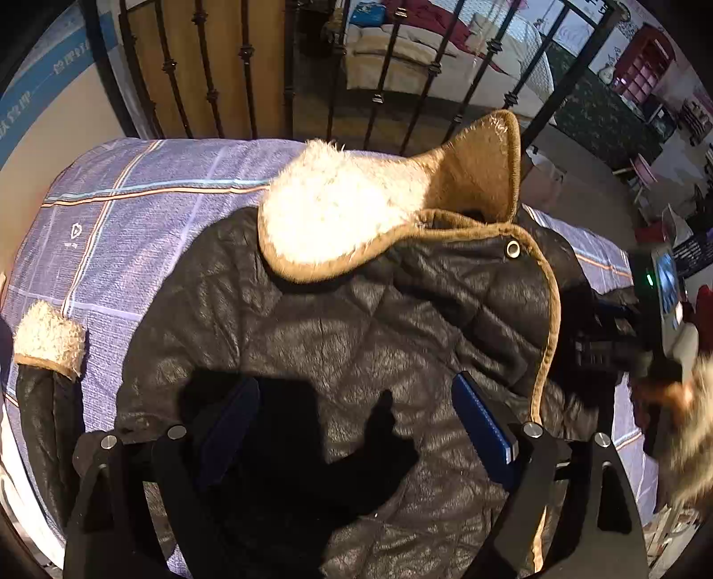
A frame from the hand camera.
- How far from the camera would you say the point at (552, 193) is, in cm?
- 86.7 cm
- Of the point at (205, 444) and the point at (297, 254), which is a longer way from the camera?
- the point at (297, 254)
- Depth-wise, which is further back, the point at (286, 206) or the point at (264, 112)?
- the point at (264, 112)
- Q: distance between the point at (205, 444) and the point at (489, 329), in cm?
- 18.8 cm
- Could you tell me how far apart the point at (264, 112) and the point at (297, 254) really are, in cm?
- 67.2 cm
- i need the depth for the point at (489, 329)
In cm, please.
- 18.6 cm
